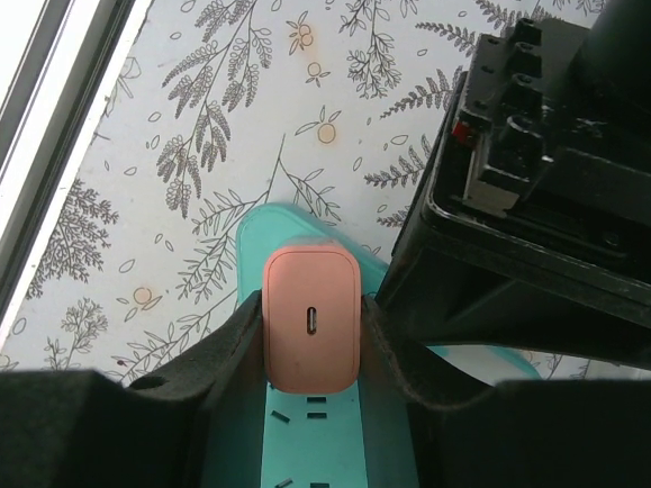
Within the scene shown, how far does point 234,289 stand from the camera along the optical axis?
0.642ft

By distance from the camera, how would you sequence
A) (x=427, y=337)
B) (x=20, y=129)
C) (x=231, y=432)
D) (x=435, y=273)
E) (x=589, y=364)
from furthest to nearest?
(x=589, y=364) > (x=20, y=129) > (x=427, y=337) > (x=435, y=273) > (x=231, y=432)

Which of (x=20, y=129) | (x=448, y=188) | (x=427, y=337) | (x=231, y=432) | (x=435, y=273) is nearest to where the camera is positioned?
(x=231, y=432)

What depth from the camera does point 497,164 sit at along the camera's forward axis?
8.6 centimetres

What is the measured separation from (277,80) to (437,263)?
11.6 centimetres

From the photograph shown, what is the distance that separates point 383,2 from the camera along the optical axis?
19.5cm

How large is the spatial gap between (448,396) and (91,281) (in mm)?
183

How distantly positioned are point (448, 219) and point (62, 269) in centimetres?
16.6

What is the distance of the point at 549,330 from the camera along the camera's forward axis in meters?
0.126

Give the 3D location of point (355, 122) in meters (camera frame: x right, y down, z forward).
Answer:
(0.014, -0.054, 0.198)

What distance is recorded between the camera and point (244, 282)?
0.585 ft

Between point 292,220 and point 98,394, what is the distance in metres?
0.138

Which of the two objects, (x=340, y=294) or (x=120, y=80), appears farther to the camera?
(x=120, y=80)

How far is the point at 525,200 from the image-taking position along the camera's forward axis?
3.82 inches

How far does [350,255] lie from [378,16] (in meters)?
0.126

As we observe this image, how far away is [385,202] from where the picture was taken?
20.3cm

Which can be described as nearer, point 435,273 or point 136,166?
point 435,273

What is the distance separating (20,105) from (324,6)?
13.3cm

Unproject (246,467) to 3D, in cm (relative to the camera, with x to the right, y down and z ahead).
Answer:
(-1.5, 4.3, 8.4)

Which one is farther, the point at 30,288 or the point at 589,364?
the point at 589,364

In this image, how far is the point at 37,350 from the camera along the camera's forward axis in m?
0.186

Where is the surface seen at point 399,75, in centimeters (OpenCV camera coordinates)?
(3.3, -7.5, 19.9)

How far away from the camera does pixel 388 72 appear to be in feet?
0.649
